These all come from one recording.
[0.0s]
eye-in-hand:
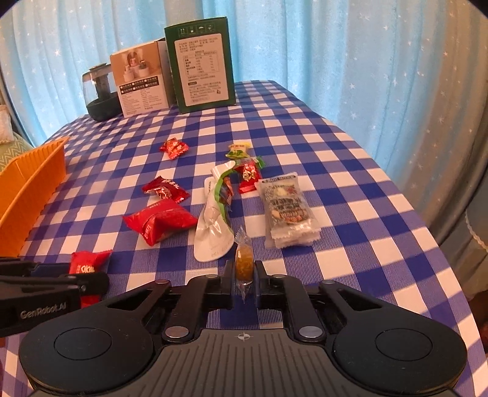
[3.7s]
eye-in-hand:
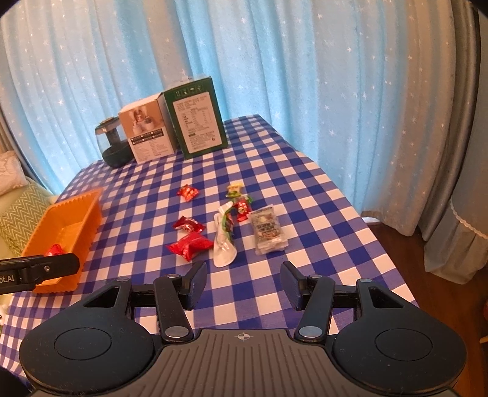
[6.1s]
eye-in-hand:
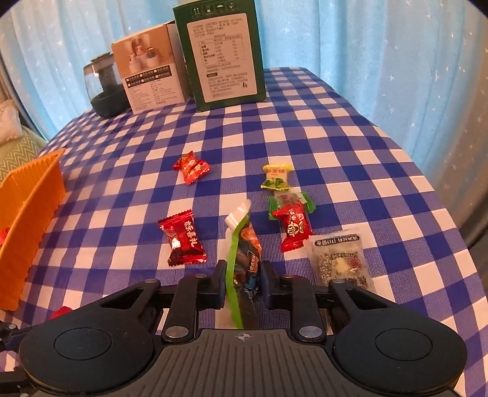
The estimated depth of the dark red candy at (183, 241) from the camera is 19 cm.
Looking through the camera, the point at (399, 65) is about 45 cm away.
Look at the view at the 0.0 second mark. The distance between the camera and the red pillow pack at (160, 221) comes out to 19 cm.
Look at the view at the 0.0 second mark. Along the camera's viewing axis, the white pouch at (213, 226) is 20 cm out.
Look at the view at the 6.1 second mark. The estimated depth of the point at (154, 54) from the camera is 35 cm.
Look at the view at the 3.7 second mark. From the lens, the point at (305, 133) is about 89 cm away.
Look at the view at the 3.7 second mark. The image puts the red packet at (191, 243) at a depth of 33 cm.
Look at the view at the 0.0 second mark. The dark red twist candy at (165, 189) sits 25 cm from the camera.
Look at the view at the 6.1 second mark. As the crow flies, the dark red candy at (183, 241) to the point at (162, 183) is 11 cm.
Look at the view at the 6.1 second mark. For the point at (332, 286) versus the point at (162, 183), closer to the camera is the point at (332, 286).
